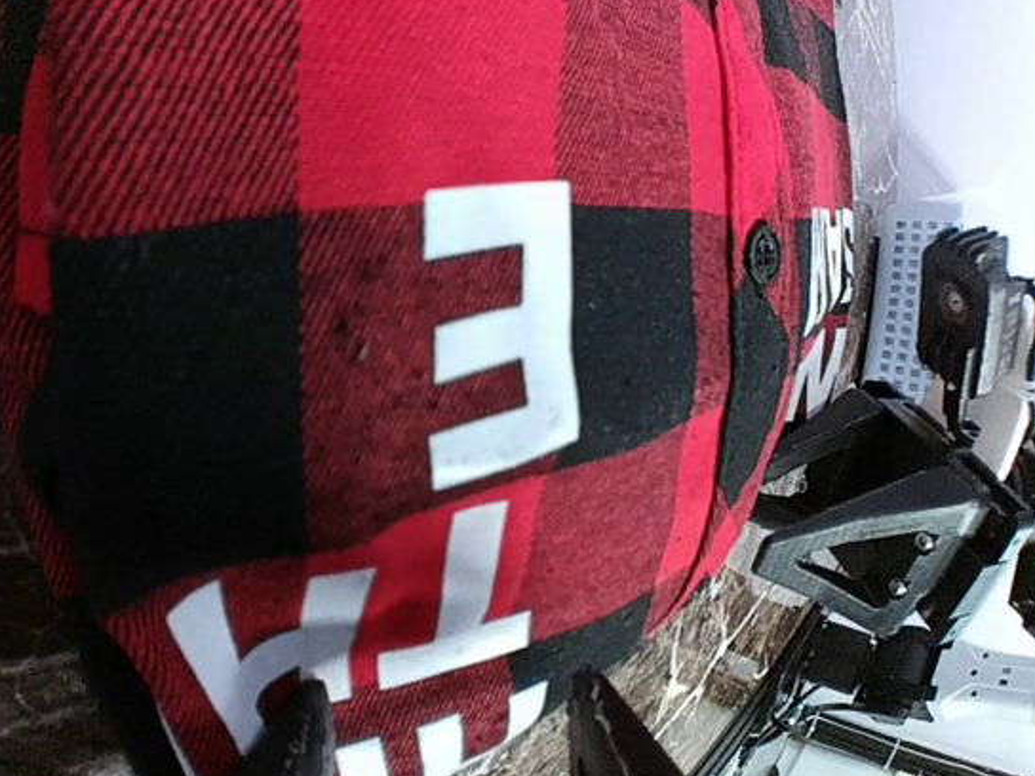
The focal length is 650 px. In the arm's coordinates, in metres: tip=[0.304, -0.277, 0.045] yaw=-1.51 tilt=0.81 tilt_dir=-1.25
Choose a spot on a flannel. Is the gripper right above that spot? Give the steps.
Flannel: at (398, 242)
Where the gripper would land: (438, 696)
Offset right in the image ≈ -0.009 m
Offset up in the image ≈ 0.071 m
Image right, in the arm's axes = (cos(yaw), sin(yaw)) = (cos(-1.51), sin(-1.51)) = (0.061, -0.998)
Image up, in the arm's axes = (-sin(yaw), cos(yaw)) = (0.998, 0.061)
Move = offset right × image right + offset up × image up = -0.009 × (0.061, -0.998) + 0.071 × (0.998, 0.061) = (0.070, 0.013) m
Target = tip + move = (0.304, -0.277) + (0.070, 0.013) = (0.374, -0.264) m
Distance to move = √(0.070² + 0.013²) = 0.071 m
Lined up (within 0.02 m)? 0.071 ≥ 0.02, so no
